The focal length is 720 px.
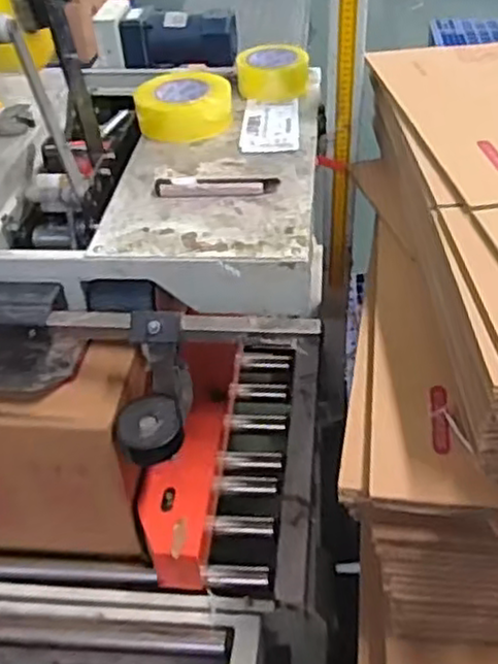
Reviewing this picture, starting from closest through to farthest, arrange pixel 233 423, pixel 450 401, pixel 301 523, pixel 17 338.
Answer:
pixel 450 401 < pixel 17 338 < pixel 301 523 < pixel 233 423

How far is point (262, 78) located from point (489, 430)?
27.92 inches

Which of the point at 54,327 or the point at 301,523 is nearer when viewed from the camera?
the point at 54,327

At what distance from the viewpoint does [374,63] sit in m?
0.975

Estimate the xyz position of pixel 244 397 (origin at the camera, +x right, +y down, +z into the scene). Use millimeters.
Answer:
(-5, 108, 1235)

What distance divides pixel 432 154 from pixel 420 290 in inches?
6.14

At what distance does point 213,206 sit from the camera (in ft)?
2.880

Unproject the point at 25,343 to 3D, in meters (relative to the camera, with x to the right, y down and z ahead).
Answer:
(-0.276, 0.012, 0.917)

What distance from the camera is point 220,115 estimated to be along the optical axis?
40.44 inches

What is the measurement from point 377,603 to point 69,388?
415 mm

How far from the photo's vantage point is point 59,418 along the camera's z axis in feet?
2.716

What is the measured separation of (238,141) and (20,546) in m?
0.623

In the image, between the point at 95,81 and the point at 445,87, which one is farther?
the point at 95,81

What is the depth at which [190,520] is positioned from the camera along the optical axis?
3.075 ft

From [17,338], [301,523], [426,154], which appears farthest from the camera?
[301,523]

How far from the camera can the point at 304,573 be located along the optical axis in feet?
3.215

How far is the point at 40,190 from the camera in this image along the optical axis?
92.8 cm

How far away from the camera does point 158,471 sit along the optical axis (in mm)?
976

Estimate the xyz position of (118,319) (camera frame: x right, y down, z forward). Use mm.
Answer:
(-151, -17, 849)

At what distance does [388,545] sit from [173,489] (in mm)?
359

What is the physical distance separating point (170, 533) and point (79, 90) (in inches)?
22.32

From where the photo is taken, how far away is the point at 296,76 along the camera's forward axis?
1084mm

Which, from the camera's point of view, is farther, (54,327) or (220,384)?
(220,384)
